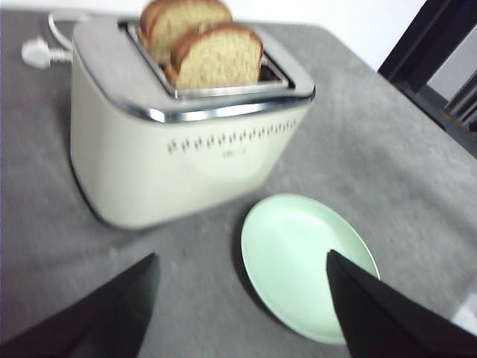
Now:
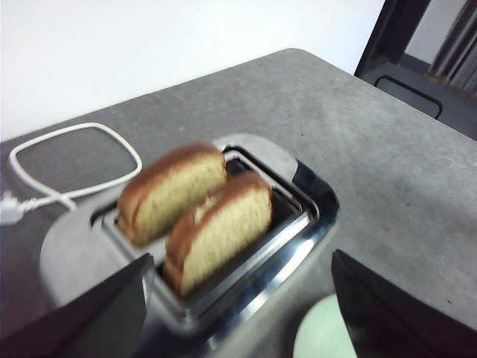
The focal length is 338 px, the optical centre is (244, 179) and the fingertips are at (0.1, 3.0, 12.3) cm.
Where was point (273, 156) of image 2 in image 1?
[273, 46]
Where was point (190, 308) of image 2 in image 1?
[179, 90]
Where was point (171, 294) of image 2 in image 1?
[167, 81]
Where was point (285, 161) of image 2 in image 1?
[282, 52]
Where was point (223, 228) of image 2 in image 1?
[218, 54]
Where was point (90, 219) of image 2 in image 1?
[117, 23]
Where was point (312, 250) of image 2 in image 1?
[283, 109]
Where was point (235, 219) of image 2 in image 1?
[229, 53]
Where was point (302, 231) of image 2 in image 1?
[279, 90]
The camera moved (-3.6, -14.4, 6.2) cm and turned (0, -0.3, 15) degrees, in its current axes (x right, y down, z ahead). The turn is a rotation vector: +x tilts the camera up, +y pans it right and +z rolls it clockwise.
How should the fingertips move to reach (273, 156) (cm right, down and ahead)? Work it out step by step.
Same point in image 1: (273, 46)
Lens distortion: small
With the camera's turn undone = (273, 46) rotated by (0, 0.3, -15) degrees = (239, 43)
Disparity in y = 43 - 156 = -113 px
Pixels from centre = 43 - 179 = -136 px
Depth = (focal length * move down - pixels from centre * move ahead) / disparity = (338 * (-14.4) - (-136) * 6.2) / (-113) = (-4867.2 - (-843.2)) / (-113) = -4024 / (-113) = 35.6 cm
Right of the camera = (x - centre x) * depth / focal length = (273 - 244) * 35.6 / 338 = 3.1 cm
Down from the camera = (y - centre y) * depth / focal length = (156 - 179) * 35.6 / 338 = -2.4 cm
From the fingertips = (right, down, depth) - fingertips = (3.1, -2.4, 35.6) - (0.1, 3.0, 12.3) = (3.0, -5.4, 23.3) cm
Between the fingers? no
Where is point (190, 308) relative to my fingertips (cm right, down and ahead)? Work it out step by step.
Same point in image 1: (179, 90)
Lens distortion: small
With the camera's turn undone = (179, 90) rotated by (0, 0.3, -15) degrees = (160, 110)
Disparity in y = 110 - 308 = -198 px
Pixels from centre = 110 - 179 = -69 px
Depth = (focal length * move down - pixels from centre * move ahead) / disparity = (338 * (-14.4) - (-69) * 6.2) / (-198) = (-4867.2 - (-427.8)) / (-198) = -4439.4 / (-198) = 22.4 cm
Right of the camera = (x - centre x) * depth / focal length = (190 - 244) * 22.4 / 338 = -3.6 cm
Down from the camera = (y - centre y) * depth / focal length = (308 - 179) * 22.4 / 338 = 8.5 cm
From the fingertips = (right, down, depth) - fingertips = (-3.6, 8.5, 22.4) - (0.1, 3.0, 12.3) = (-3.7, 5.5, 10.1) cm
Between the fingers? no
